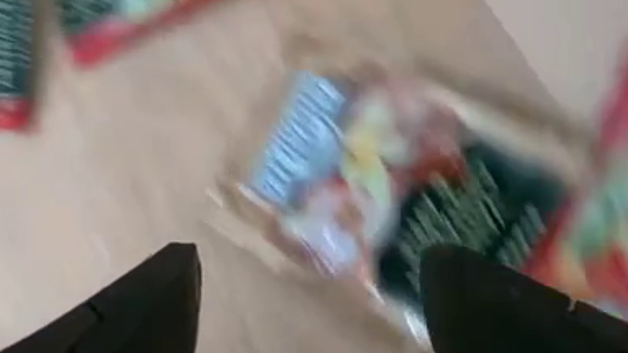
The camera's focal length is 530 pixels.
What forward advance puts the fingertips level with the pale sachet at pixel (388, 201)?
2.1 centimetres.
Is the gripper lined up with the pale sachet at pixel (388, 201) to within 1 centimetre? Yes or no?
No.
